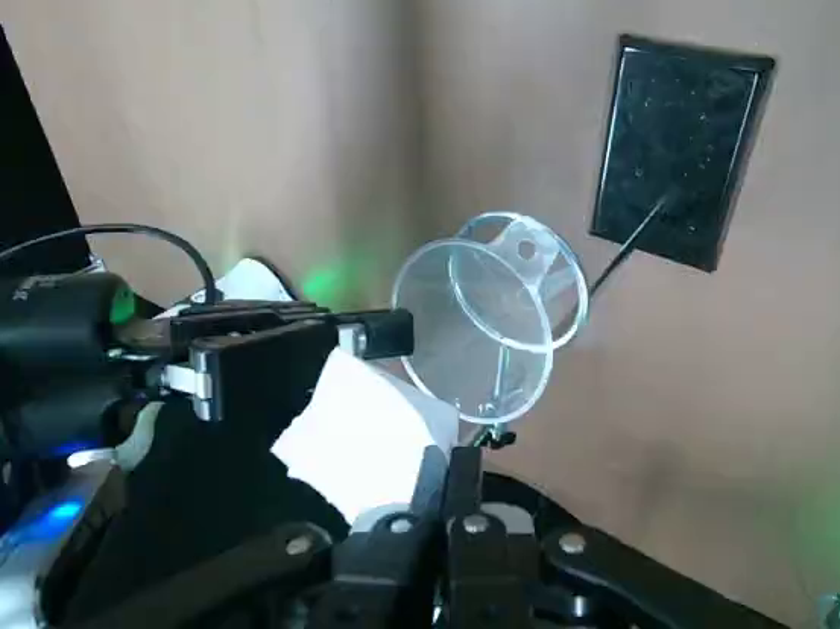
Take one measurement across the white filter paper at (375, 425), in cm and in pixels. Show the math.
Actual size ≈ 4.0 cm
Endpoints: (328, 502), (404, 381)
Size in pixels = sqrt((404 - 328)^2 + (502 - 381)^2) = 143 px
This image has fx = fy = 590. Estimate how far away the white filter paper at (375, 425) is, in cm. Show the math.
Depth = focal length * actual size / size in pixels = 590 * 4.0 / 143 = 16.5 cm
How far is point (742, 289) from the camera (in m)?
0.586
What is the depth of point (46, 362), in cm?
27.5
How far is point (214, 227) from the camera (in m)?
1.053
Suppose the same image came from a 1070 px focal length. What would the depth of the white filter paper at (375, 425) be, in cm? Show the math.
Depth = focal length * actual size / size in pixels = 1070 * 4.0 / 143 = 29.9 cm
